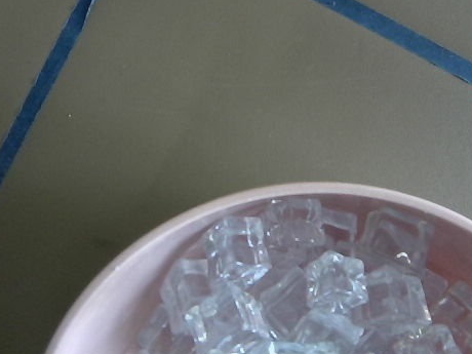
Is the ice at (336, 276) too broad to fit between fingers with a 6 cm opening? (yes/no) no
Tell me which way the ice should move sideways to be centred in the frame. left
